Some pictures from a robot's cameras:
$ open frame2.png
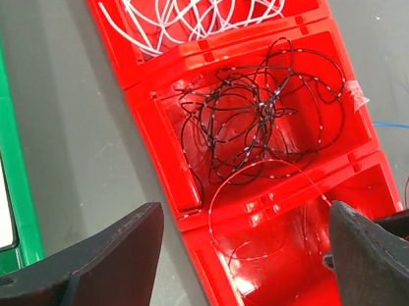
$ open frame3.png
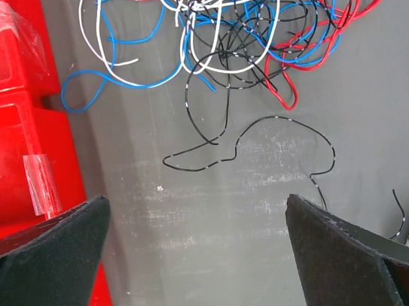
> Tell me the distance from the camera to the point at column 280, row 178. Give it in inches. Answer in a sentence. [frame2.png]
The distance between the lens and the point at column 280, row 178 is 12.4 inches.
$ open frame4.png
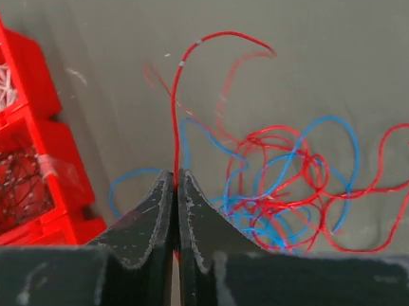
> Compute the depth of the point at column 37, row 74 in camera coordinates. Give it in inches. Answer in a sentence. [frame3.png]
The distance between the lens and the point at column 37, row 74 is 9.9 inches.
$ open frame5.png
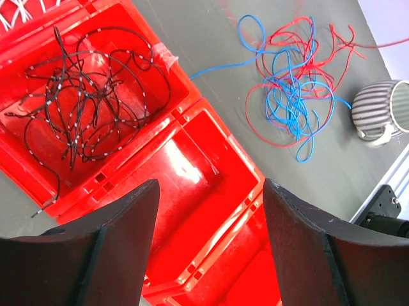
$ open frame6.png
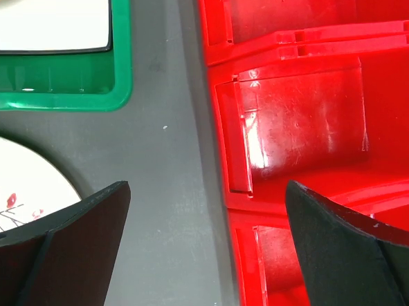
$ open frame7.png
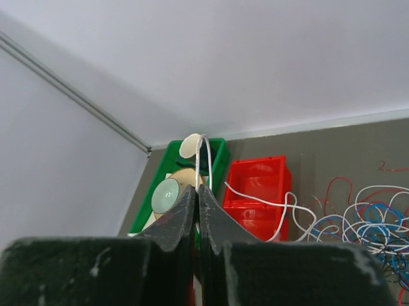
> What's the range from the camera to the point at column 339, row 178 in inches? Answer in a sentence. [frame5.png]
The distance between the lens and the point at column 339, row 178 is 17.6 inches.
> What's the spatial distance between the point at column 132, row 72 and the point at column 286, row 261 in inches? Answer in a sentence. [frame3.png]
The direct distance between the point at column 132, row 72 and the point at column 286, row 261 works out to 9.7 inches.
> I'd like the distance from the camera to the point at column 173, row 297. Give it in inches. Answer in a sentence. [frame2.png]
The z-distance from the camera to the point at column 173, row 297 is 13.0 inches.
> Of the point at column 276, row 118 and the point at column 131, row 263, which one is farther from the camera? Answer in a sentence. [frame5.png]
Of the point at column 131, row 263 and the point at column 276, row 118, the camera is farther from the point at column 276, row 118.
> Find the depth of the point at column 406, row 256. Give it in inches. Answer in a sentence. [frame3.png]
The camera is separated from the point at column 406, row 256 by 2.9 inches.
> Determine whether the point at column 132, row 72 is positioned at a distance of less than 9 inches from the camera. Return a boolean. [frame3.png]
false
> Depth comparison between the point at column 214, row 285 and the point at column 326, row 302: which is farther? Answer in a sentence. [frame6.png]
Of the point at column 214, row 285 and the point at column 326, row 302, the more distant from the viewpoint is the point at column 214, row 285.
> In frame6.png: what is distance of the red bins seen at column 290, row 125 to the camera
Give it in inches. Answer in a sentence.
The camera depth at the red bins seen at column 290, row 125 is 10.6 inches.
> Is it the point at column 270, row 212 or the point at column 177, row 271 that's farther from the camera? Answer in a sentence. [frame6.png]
In terms of distance to the camera, between the point at column 270, row 212 and the point at column 177, row 271 the larger belongs to the point at column 177, row 271.
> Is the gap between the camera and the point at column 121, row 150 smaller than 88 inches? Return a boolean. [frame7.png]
true
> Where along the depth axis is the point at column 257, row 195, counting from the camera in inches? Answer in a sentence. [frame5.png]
The point at column 257, row 195 lies at roughly 10.8 inches from the camera.
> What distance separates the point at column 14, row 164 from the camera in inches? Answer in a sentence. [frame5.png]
The depth of the point at column 14, row 164 is 8.3 inches.
